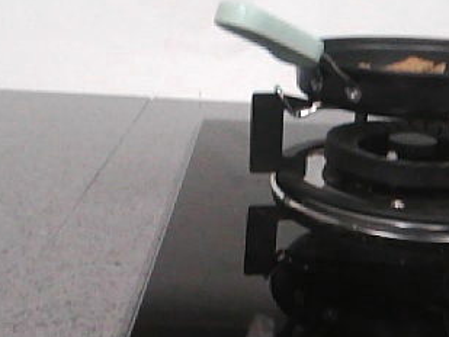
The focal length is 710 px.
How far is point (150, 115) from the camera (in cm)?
65.4
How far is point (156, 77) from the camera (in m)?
0.71
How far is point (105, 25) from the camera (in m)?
0.69
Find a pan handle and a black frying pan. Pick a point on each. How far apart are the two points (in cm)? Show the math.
Pan handle: pixel (295, 47), depth ≈ 35.3 cm
Black frying pan: pixel (343, 73), depth ≈ 38.3 cm
Offset across the image ≈ 2.8 cm
Depth offset = 38.3 - 35.3 = 3.0 cm
Distance = √(offset across the image² + depth offset²) = √(2.8² + 3.0²) = 4.1 cm
